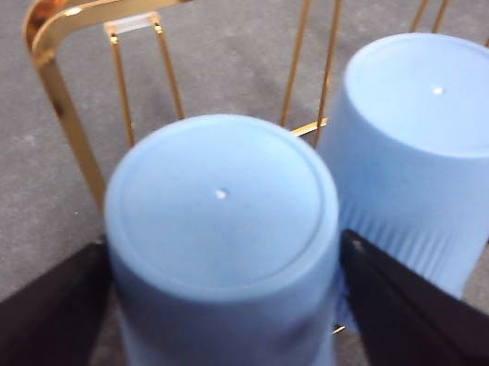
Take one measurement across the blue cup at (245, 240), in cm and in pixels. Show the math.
Real size ≈ 5.1 cm
Endpoints: (108, 240), (337, 240)
Apparent size = 337 - 108 = 229 px
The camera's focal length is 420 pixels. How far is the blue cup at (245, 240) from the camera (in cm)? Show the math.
Distance = focal length · real size / apparent size = 420 · 5.1 / 229 = 9.4 cm
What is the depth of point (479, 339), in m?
0.071
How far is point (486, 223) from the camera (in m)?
0.134
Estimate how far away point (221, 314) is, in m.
0.086
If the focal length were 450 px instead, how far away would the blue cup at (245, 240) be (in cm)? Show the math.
Distance = focal length · real size / apparent size = 450 · 5.1 / 229 = 10.0 cm
